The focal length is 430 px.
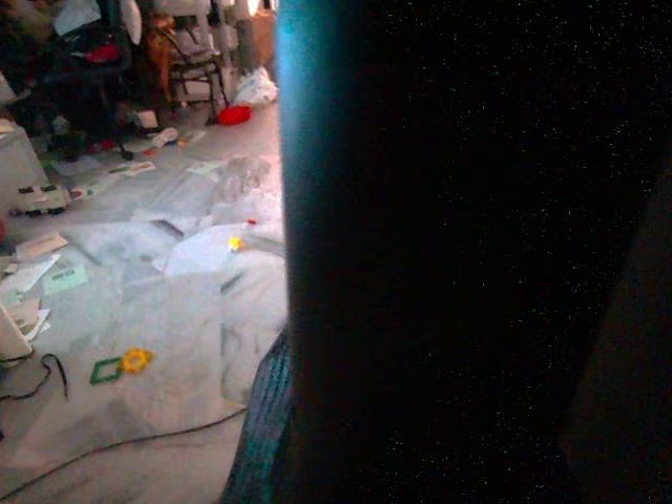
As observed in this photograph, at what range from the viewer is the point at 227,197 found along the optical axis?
180.4cm

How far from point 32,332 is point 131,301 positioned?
10.21 inches

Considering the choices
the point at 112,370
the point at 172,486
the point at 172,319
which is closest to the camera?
the point at 172,486

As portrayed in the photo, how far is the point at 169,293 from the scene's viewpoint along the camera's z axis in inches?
51.52

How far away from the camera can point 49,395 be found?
101.7 cm

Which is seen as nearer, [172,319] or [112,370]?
[112,370]

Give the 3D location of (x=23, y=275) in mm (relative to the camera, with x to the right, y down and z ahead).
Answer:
(-1034, 95, 1416)

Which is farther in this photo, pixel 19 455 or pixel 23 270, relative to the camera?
pixel 23 270

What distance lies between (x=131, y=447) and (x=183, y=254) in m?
0.706

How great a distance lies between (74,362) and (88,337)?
0.085 m

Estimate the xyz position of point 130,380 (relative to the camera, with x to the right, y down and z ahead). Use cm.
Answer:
(-50.1, 32.7, 104.4)

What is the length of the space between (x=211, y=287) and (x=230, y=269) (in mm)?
97

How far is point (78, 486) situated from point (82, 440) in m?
0.103

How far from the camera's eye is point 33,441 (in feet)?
3.020

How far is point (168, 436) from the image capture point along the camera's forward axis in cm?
92.0

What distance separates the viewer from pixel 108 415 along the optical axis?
96.6 centimetres

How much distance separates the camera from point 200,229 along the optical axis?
1.607m

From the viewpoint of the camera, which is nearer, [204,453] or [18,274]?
[204,453]

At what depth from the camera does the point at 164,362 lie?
108.6 centimetres

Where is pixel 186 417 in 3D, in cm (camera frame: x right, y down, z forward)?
(-33.3, 38.1, 95.4)

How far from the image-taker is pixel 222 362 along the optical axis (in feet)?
3.538

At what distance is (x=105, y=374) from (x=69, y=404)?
97 millimetres

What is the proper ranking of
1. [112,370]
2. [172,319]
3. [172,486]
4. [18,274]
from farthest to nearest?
[18,274]
[172,319]
[112,370]
[172,486]
